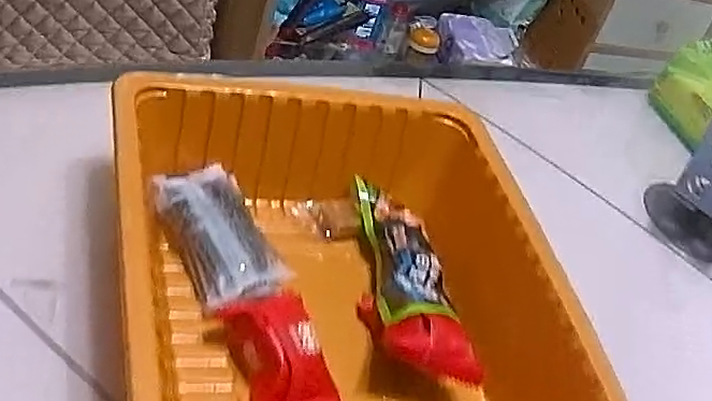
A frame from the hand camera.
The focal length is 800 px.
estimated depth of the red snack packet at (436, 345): 0.37 meters
